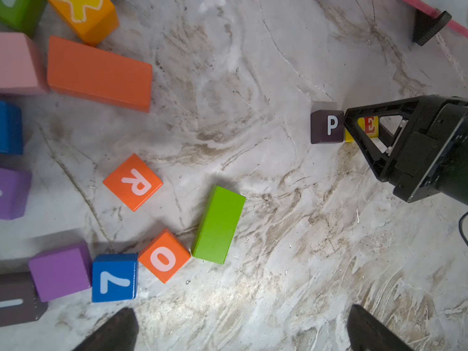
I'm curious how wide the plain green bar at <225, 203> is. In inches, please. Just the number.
1.2
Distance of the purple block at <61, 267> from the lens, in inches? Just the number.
5.8
